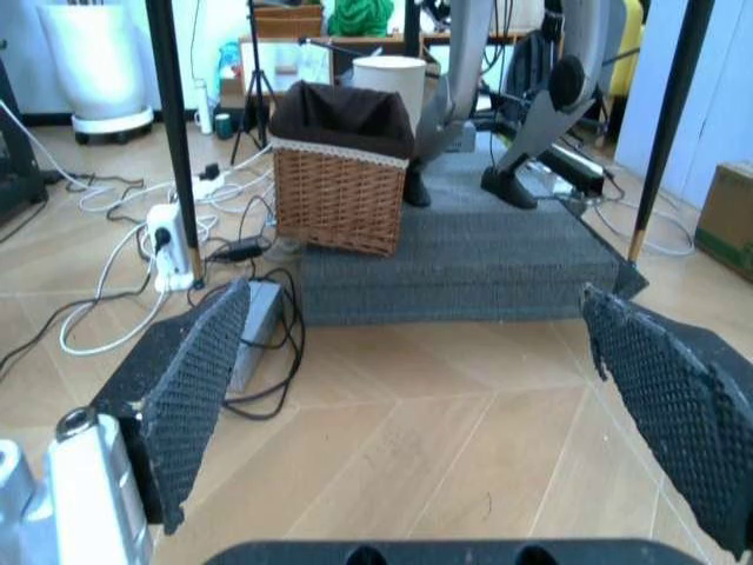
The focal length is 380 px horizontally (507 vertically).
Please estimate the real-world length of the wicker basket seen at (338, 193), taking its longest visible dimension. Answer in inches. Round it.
11 inches
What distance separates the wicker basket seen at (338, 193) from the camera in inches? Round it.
34 inches
